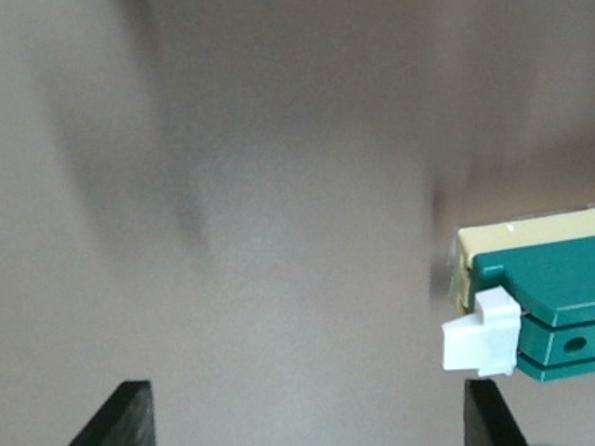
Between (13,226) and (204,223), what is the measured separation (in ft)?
0.209

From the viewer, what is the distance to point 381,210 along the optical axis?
0.224 metres

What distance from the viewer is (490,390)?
141 mm

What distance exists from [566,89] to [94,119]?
0.156 metres

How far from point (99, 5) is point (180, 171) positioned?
5.9 centimetres

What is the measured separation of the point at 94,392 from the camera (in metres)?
0.274

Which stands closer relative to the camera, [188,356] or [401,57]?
[401,57]

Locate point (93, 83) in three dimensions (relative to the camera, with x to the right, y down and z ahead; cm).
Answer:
(-6.1, -4.2, 18.4)

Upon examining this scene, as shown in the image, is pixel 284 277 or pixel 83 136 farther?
pixel 284 277

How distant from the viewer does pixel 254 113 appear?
7.66 inches

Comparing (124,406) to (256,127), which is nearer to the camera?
(124,406)

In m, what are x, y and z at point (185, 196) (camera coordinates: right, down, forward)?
(-0.038, -0.009, 0.213)

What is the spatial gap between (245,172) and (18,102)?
72 mm

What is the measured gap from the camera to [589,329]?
0.207m

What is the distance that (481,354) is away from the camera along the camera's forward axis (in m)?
0.217

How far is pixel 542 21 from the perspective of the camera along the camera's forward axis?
18.2cm

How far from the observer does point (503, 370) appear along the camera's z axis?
0.224 metres

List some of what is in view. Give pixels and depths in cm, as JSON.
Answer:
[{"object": "white lever", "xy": [484, 337], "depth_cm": 21.1}]
